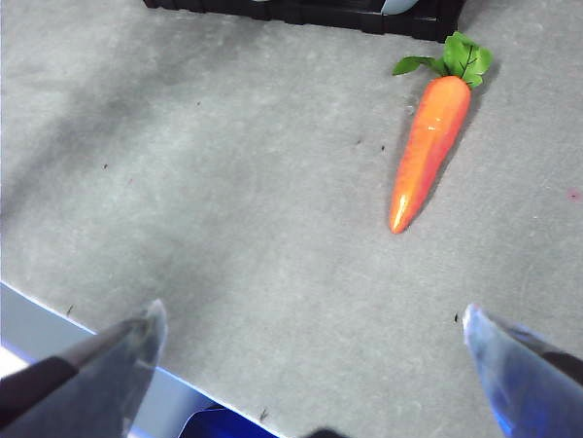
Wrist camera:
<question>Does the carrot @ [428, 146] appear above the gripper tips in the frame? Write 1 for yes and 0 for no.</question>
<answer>1</answer>
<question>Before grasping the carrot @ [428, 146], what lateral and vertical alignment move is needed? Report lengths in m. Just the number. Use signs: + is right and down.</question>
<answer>0.089, -0.008</answer>
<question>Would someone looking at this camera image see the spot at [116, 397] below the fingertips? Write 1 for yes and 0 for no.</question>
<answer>1</answer>
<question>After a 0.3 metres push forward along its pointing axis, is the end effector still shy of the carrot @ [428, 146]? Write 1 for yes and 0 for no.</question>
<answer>0</answer>
